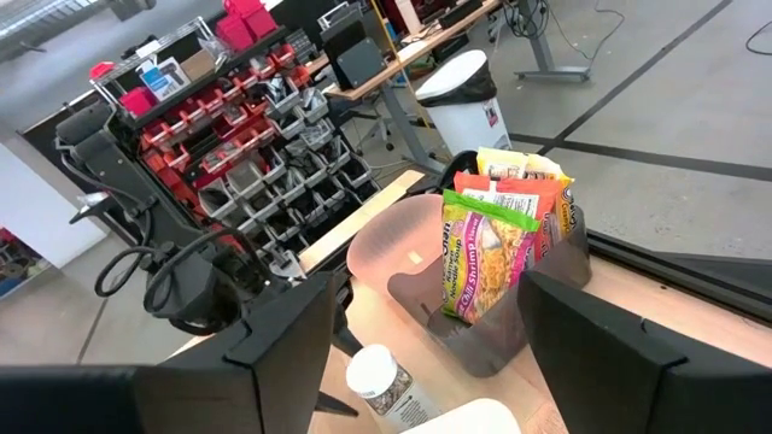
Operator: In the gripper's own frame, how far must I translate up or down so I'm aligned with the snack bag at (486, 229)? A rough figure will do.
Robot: Down 0.09 m
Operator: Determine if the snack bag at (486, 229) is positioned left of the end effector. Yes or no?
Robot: No
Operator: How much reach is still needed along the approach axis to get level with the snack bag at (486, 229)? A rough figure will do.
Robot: 0.27 m
